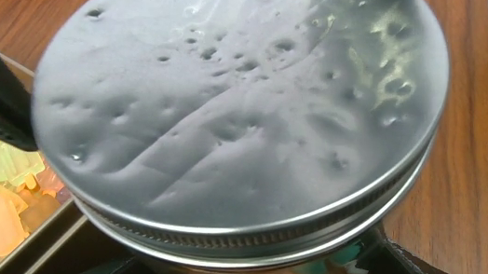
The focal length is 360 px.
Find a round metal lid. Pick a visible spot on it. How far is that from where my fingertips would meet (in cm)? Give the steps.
Where the fingertips would meet: at (273, 246), depth ≈ 14.8 cm
Round metal lid: at (216, 95), depth ≈ 6.8 cm
Forward = object depth − fingertip depth = 6.8 − 14.8 = -8.0 cm
Right of the fingertips ≈ -0.6 cm
Down from the fingertips ≈ -4.2 cm
Distance = √(forward² + right² + down²) = √((-8.0)² + (-0.6)² + (-4.2)²) = 9.1 cm
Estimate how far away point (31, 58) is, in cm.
22.9
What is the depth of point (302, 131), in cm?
6.3
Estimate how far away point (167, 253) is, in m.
0.063
